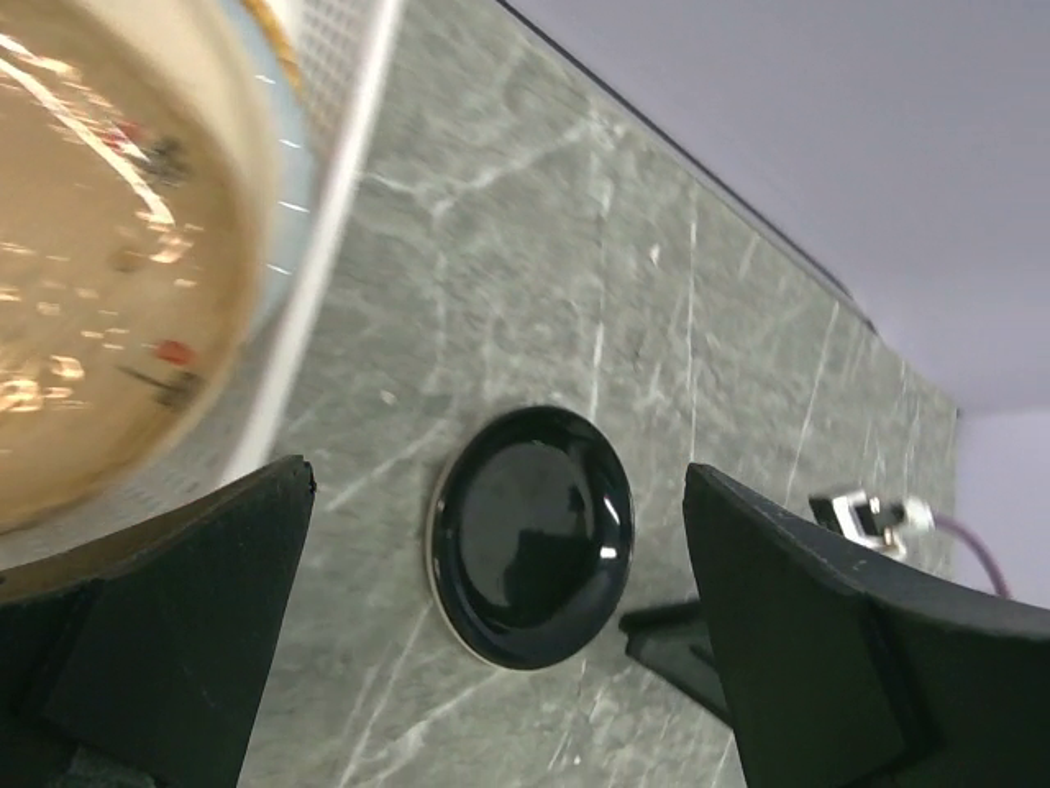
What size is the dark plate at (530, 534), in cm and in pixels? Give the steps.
True span ~ 14.7 cm
Edge pixels: (529, 407), (529, 668)
Apparent span = 668 - 407 = 261 px
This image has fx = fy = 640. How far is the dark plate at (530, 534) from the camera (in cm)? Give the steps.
Depth = focal length * true span / apparent span = 640 * 14.7 / 261 = 36.0 cm
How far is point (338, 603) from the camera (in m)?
0.32
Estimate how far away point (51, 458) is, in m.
0.17
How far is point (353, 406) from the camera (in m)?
0.34
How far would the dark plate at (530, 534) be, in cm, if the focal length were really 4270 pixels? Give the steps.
Depth = focal length * true span / apparent span = 4270 * 14.7 / 261 = 240.5 cm
